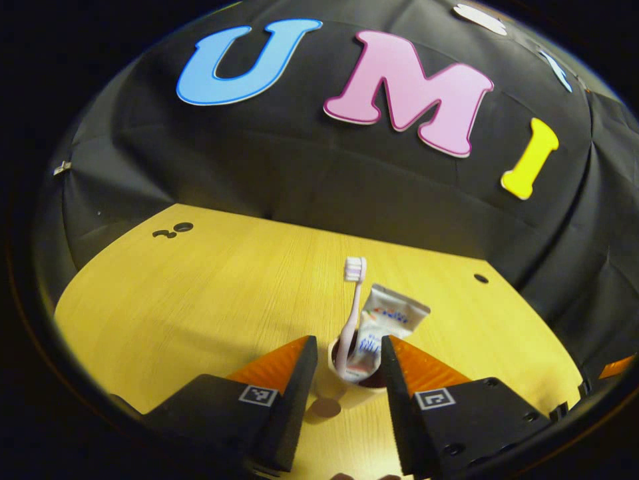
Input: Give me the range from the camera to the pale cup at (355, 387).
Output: 12.2 centimetres
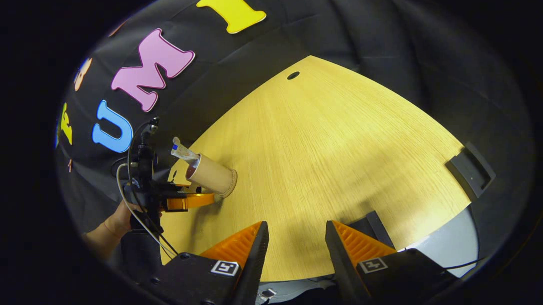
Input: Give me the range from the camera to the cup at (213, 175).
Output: 34.2 centimetres
